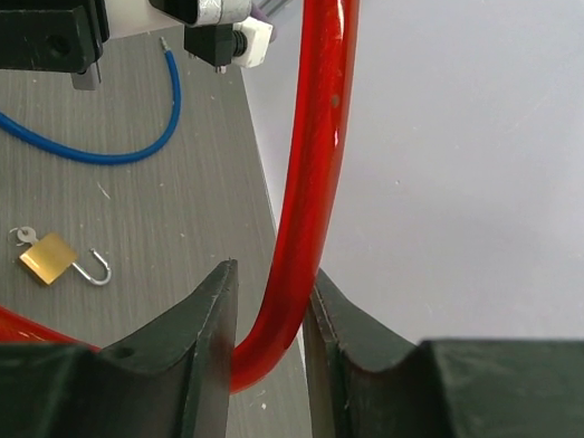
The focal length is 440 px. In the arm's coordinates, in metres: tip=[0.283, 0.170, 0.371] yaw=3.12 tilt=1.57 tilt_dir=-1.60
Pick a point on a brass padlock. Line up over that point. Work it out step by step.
Brass padlock: at (50, 255)
Spot straight below the gripper: left of the image
Error right in the image ≈ 0.036 m
Error up in the image ≈ 0.176 m
Image right, in the arm's axes = (cos(yaw), sin(yaw)) = (cos(3.12), sin(3.12)) = (-1.000, 0.022)
Image up, in the arm's axes = (-sin(yaw), cos(yaw)) = (-0.022, -1.000)
Move = error right · image right + error up · image up = 0.036 · (-1.000, 0.022) + 0.176 · (-0.022, -1.000) = (-0.040, -0.175) m
New position = tip + move = (0.283, 0.170) + (-0.040, -0.175) = (0.243, -0.005) m
Distance to move = √((-0.040)² + (-0.175)²) = 0.180 m
Lined up before moving (within 0.02 m)? 0.180 ≥ 0.02, so no
